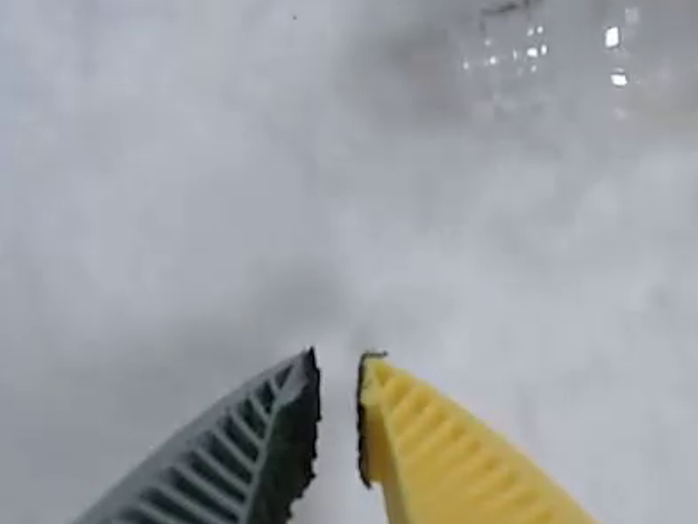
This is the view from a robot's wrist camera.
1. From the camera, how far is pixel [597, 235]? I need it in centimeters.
~14.6 cm
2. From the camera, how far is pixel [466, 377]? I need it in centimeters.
~14.3 cm
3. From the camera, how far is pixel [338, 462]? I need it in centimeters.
~14.3 cm
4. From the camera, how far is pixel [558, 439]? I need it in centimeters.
~14.0 cm
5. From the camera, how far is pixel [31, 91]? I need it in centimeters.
~16.4 cm
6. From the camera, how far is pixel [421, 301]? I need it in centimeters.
~14.7 cm
